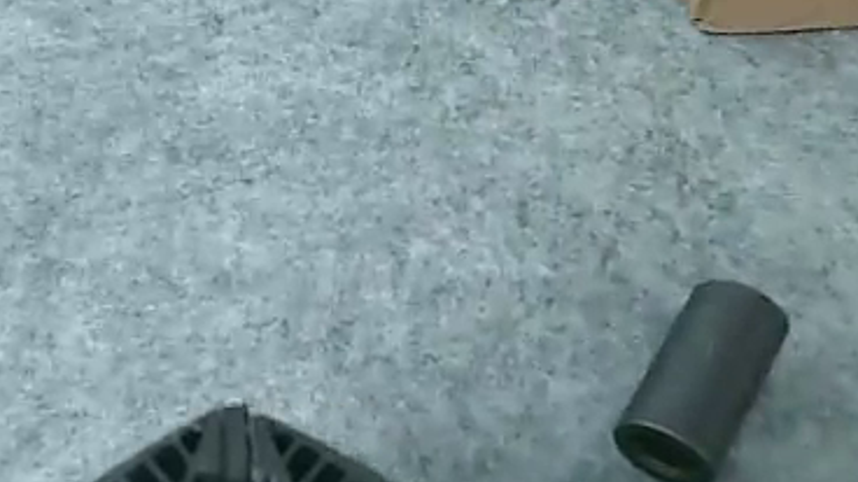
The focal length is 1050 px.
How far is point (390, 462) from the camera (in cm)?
18.8
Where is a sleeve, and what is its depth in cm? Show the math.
Location: (702, 380)
Opposite edges: (653, 477), (748, 287)
Size in pixels = √((748 - 653)² + (477 - 287)²) = 212 px
Physical size ≈ 3.7 cm
Depth = focal length × physical size / size in pixels = 1050 × 3.7 / 212 = 18.3 cm
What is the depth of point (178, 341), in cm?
20.2
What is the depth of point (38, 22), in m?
0.245
